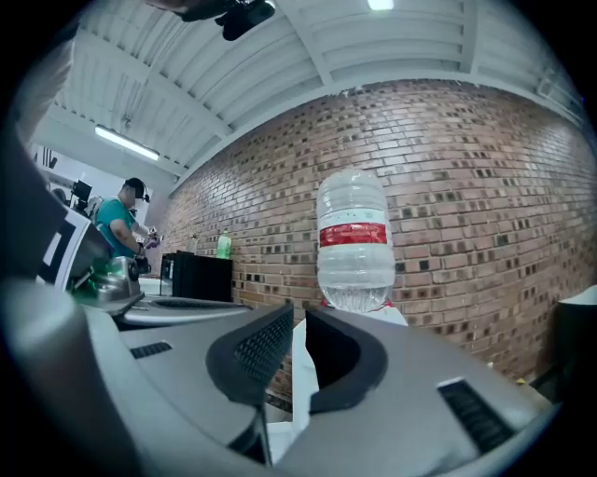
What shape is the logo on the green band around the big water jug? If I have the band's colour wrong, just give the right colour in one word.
Red
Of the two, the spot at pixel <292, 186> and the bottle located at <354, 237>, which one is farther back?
The spot at pixel <292, 186>
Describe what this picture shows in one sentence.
A gripper's jaws are in the foreground of a room with a wall behind them, a large upturned water jug ahead, and a person in a cap standing off to the left.
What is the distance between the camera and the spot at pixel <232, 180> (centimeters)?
119 centimeters
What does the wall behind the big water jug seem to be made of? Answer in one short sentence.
It seems to be made of brick.
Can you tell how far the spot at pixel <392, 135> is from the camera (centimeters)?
62 centimeters
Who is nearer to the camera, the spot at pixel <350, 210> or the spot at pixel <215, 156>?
The spot at pixel <350, 210>
